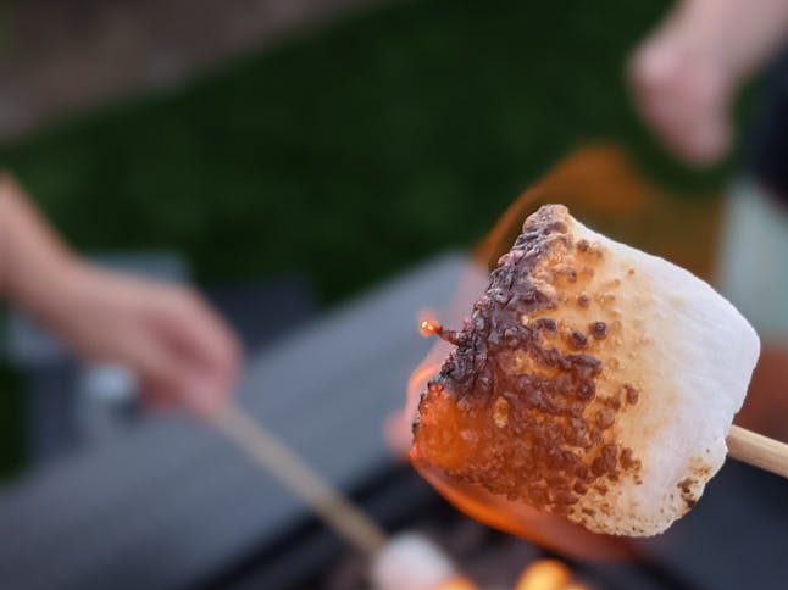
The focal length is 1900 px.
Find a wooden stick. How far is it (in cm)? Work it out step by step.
Location: (301, 480)
Edge pixels: (221, 412), (381, 547)
Size in the image = √((381 − 221)² + (547 − 412)²) = 209 px
True size ≈ 9.7 cm
Depth = focal length × true size ÷ size in the image = 1900 × 9.7 ÷ 209 = 88.2 cm
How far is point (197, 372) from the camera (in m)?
0.911
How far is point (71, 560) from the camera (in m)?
0.848
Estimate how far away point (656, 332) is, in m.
0.582
